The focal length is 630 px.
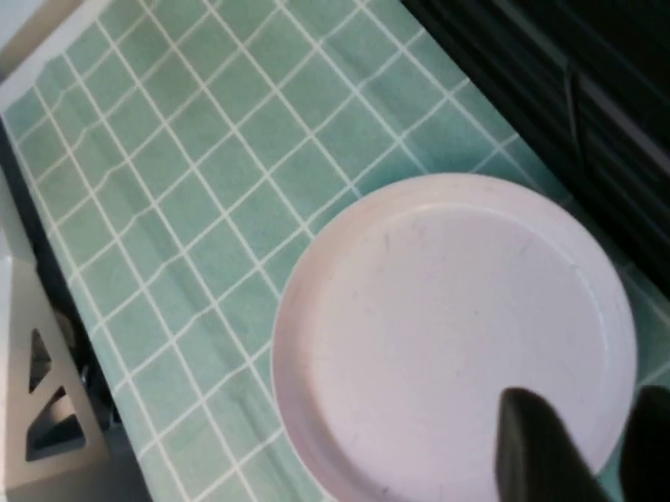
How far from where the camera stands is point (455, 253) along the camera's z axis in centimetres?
35.8

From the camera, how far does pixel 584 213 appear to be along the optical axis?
13.25 inches

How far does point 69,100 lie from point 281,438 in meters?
0.33

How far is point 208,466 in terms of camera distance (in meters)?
0.39

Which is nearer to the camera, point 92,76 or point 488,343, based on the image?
point 488,343

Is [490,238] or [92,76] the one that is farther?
[92,76]

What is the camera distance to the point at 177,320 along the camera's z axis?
1.407 feet

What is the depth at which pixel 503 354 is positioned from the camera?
0.34 meters

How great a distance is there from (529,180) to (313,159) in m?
0.14

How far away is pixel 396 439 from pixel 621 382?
4.65 inches

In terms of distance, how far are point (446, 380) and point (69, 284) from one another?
294 millimetres

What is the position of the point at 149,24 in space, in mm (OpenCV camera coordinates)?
(-140, -185, 504)

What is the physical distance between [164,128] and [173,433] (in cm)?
22.1

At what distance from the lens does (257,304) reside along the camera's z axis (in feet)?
1.33

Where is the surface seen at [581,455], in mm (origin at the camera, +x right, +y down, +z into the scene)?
(35, 27, 88)

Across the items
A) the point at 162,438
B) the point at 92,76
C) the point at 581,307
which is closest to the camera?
the point at 581,307

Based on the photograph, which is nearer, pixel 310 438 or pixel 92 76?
pixel 310 438

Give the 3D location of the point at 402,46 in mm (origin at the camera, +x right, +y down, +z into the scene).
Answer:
(49, -136, 408)

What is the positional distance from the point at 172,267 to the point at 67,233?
10.7 centimetres

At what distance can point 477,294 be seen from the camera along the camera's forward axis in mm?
348

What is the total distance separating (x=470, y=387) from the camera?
1.112 ft

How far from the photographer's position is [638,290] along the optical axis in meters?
0.32

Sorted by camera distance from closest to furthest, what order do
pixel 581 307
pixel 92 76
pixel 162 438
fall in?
1. pixel 581 307
2. pixel 162 438
3. pixel 92 76
